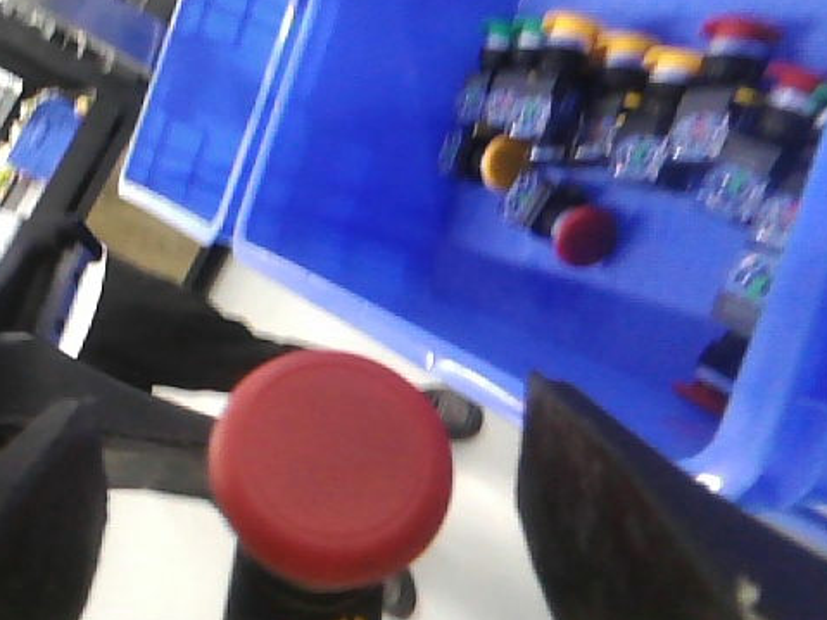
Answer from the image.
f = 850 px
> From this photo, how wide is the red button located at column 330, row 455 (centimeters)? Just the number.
3.7
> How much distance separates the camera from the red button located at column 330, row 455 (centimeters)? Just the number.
13.3
